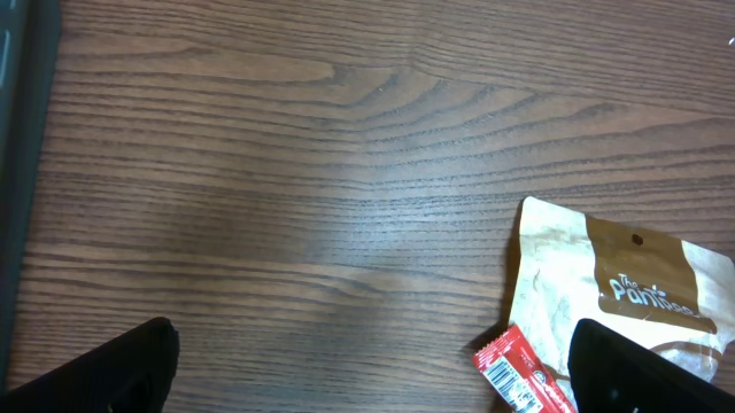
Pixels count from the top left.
Does the red packet lie closer than 0.4 metres to the tips of the claw? Return a boolean.
Answer:
true
